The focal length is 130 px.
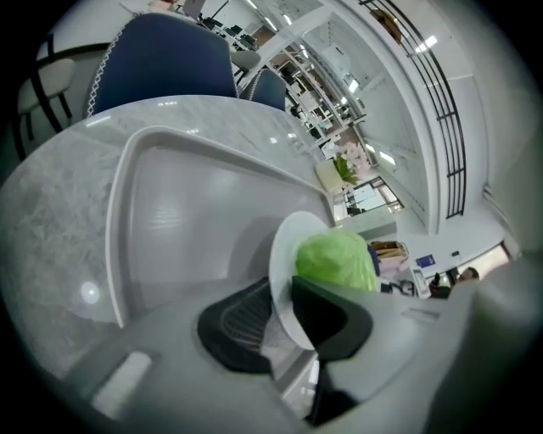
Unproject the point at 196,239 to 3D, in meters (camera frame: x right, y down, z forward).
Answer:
(-0.066, 0.020, 0.093)

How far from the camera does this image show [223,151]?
12.7 centimetres

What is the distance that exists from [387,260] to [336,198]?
3.190 metres

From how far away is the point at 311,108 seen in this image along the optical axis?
1.885 m

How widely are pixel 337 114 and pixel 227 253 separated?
269.4 centimetres

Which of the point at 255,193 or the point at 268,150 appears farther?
the point at 268,150

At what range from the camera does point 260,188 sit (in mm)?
175

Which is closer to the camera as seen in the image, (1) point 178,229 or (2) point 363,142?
(1) point 178,229

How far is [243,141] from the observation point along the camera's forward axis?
203 millimetres

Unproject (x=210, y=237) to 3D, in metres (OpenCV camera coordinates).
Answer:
(-0.058, 0.020, 0.103)

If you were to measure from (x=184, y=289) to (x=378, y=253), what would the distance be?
3.750m

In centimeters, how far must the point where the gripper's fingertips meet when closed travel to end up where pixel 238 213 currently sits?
7.8

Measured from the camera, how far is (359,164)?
39.0 centimetres

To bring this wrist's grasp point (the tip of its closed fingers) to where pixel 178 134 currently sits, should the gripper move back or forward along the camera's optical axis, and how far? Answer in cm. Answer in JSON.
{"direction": "back", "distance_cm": 2.0}

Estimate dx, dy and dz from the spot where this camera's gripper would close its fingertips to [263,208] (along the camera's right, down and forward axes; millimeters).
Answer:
(-26, -61, 57)

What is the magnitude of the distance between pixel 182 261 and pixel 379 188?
19.417 ft

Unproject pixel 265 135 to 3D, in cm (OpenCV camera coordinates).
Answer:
(-2.7, -19.4, 28.0)

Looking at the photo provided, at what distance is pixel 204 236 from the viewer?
99mm

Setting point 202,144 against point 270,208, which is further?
point 270,208

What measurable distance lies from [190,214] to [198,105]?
0.194m

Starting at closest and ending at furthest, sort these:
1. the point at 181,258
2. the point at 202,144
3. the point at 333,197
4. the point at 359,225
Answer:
the point at 181,258, the point at 202,144, the point at 333,197, the point at 359,225

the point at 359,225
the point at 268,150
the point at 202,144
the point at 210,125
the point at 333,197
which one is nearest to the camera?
the point at 202,144

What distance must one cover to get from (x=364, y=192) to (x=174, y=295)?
230.13 inches

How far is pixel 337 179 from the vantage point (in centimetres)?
46.4

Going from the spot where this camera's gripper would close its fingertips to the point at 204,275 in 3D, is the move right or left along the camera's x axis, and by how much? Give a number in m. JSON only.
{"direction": "left", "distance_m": 0.066}

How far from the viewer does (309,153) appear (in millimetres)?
539

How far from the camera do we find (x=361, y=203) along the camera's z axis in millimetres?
4517
